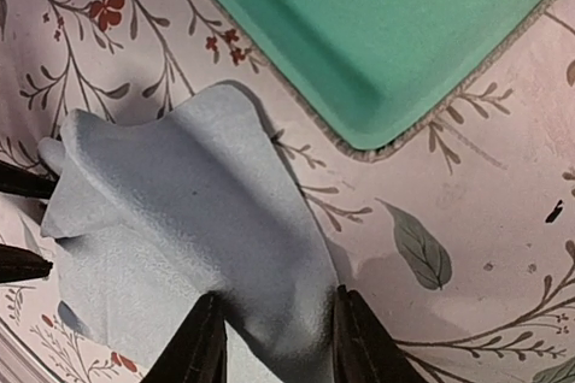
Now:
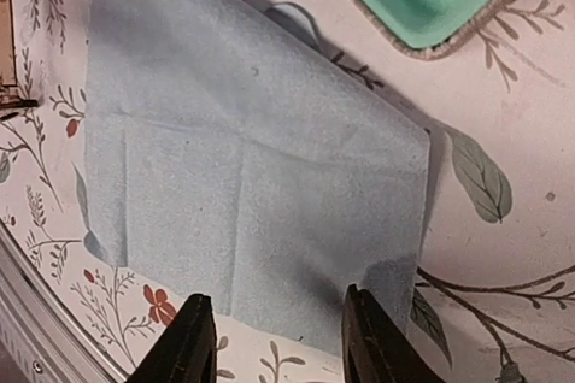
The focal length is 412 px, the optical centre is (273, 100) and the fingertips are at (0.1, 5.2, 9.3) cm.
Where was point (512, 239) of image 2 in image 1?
[452, 302]
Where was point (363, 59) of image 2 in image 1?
[305, 138]
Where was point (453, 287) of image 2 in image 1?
[399, 342]
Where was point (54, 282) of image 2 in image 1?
[13, 323]
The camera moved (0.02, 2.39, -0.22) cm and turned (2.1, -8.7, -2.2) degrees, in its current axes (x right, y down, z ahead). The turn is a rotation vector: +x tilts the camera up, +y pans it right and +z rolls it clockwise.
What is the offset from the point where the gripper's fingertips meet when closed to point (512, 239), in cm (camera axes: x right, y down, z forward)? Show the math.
Same point in image 1: (452, 302)
Lens distortion: too large to triangulate
Depth ≈ 8.1 cm
Right of the camera ≈ 5.6 cm
Down from the camera ≈ 3.2 cm
From the fingertips = (right, down, depth) - fingertips = (5.6, 3.2, 8.1) - (0.1, 5.2, 9.3) = (5.5, -2.0, -1.2) cm
Between the fingers? no
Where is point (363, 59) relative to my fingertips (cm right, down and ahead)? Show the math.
Same point in image 1: (305, 138)
Lens distortion: small
Corrected for the turn = (305, 138) rotated by (-2.1, 8.7, 2.2) degrees = (368, 157)
Parallax in y = 157 - 59 = 98 px
Pixels from centre = 157 - 100 = 57 px
Depth = (focal length × move down - pixels from centre × move ahead) / parallax = (412 × 2.39 - 57 × (-0.22)) / 98 = (984.68 - (-12.54)) / 98 = 997.22 / 98 = 10.2 cm
Right of the camera = (x - centre x) × depth / focal length = (363 - 273) × 10.2 / 412 = 2.2 cm
Down from the camera = (y - centre y) × depth / focal length = (59 - 100) × 10.2 / 412 = -1.0 cm
From the fingertips = (right, down, depth) - fingertips = (2.2, -1.0, 10.2) - (0.1, 5.2, 9.3) = (2.1, -6.2, 0.9) cm
Between the fingers? no
